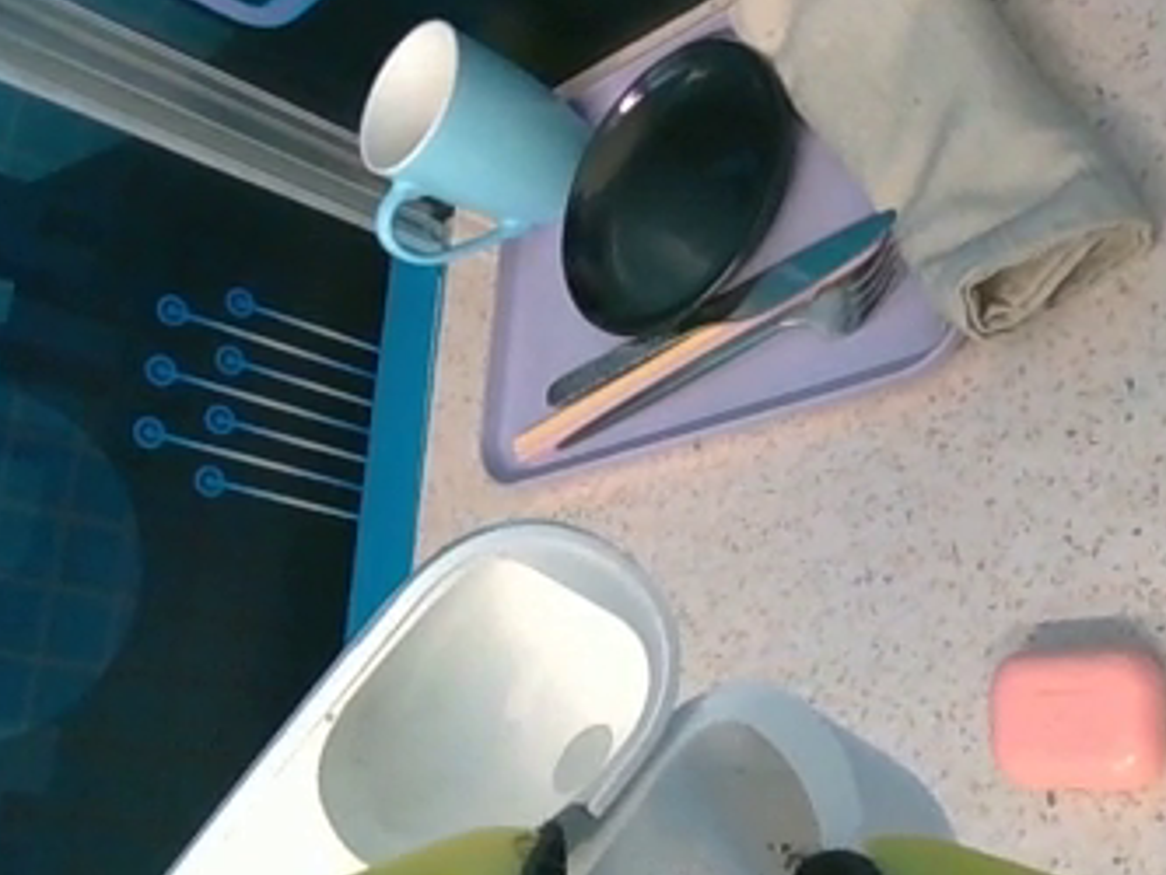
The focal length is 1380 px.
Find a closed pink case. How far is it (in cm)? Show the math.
Pixel: (1083, 715)
Edge pixels: (1080, 652), (1080, 789)
Size in the image = 789 - 652 = 137 px
Physical size ~ 4.2 cm
Depth = focal length * physical size / size in the image = 1380 * 4.2 / 137 = 42.3 cm
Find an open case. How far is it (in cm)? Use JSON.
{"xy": [737, 855], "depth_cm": 10.1}
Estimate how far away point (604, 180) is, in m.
0.696
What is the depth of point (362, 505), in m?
0.836
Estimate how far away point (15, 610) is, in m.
0.684
